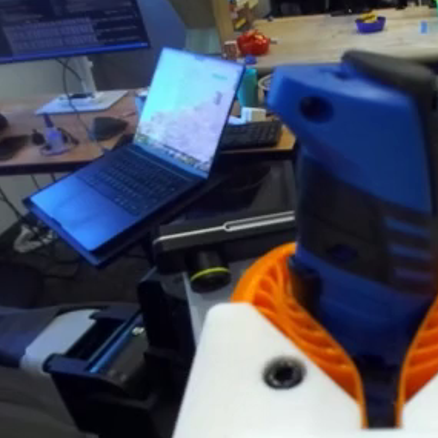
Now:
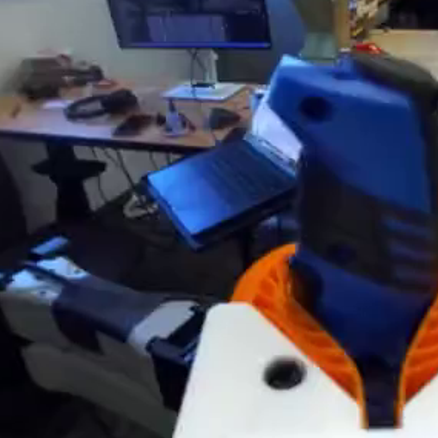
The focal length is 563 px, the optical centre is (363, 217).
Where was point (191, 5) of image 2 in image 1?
[51, 10]
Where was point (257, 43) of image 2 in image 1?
[133, 44]
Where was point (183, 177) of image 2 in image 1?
[71, 192]
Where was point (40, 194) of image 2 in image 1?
out of view
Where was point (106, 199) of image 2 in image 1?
out of view
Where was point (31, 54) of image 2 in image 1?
out of view
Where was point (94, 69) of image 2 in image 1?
out of view
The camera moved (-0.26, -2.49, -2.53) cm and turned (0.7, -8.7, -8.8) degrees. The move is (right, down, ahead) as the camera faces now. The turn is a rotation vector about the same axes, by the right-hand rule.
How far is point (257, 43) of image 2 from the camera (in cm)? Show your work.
Same point in image 1: (133, 44)
Lens distortion: small
Without the rotation = (133, 44) rotated by (-0.7, 8.7, 8.8) degrees = (255, 34)
Shift in y = 34 − 43 = -9 px, too small to triangulate
Depth ≈ 186.4 cm
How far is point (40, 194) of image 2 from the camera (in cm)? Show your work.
Same point in image 1: out of view, so can't triangulate
Depth ≈ 239.4 cm
